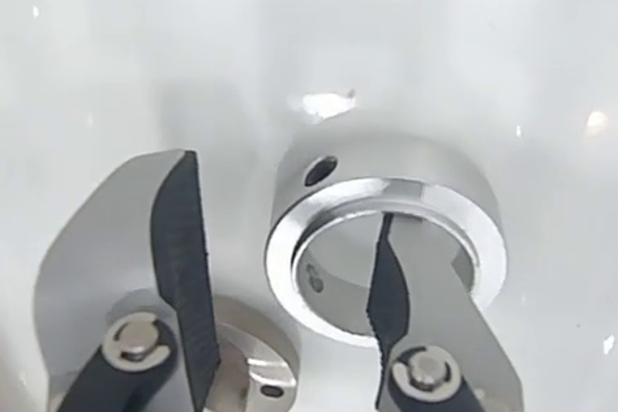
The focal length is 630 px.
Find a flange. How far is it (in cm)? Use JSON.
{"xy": [334, 198], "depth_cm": 12.2}
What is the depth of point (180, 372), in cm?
8.7
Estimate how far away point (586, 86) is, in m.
0.114
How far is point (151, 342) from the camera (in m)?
0.088
